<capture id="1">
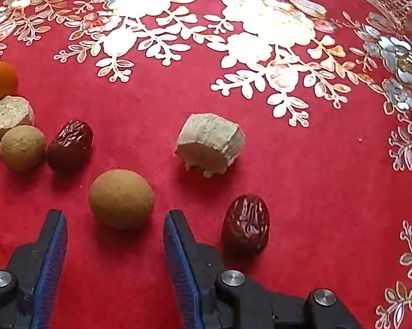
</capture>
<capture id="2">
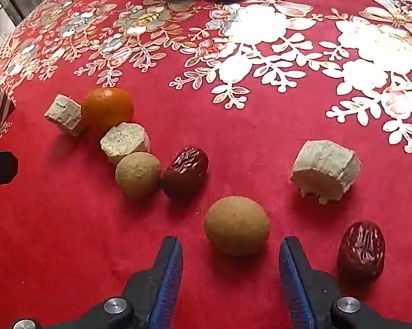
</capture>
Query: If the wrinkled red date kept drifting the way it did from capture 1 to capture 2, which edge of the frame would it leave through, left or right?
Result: Right.
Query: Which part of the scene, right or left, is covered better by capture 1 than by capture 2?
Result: Right.
